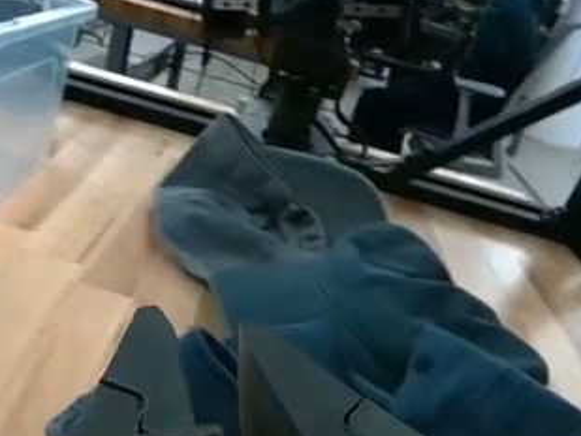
- Which object, the surface at (431, 215) or the surface at (160, 414), has more distance to the camera?
- the surface at (431, 215)
- Which object, the surface at (168, 371) or the surface at (8, 433), has more distance to the camera?
- the surface at (8, 433)
- Which object, the surface at (561, 322) or the surface at (450, 192), has more distance to the camera?
- the surface at (450, 192)
- From the camera, how far is the surface at (31, 312)? Roughly is fine. Write numbers in words.
- thirty-six centimetres
- What is the Euclidean distance between the surface at (450, 192) and the surface at (561, 322)? Roughly is fine. Write numbers in words.
- twenty-five centimetres
- Based on this photo, what's the distance between the surface at (31, 312) and the surface at (431, 215)? Roughly is fine. Write numbers in words.
- fifty-four centimetres
- How far do you reckon the surface at (160, 414) is from the surface at (8, 433)? Roughly is fine. Write numbers in words.
- twenty-five centimetres
